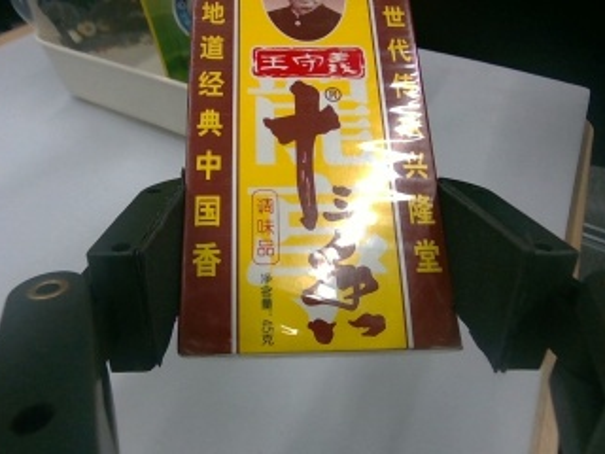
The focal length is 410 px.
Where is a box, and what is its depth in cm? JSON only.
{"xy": [316, 271], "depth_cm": 8.0}
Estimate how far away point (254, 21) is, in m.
0.097
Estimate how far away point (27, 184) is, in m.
0.265
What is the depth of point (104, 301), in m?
0.067
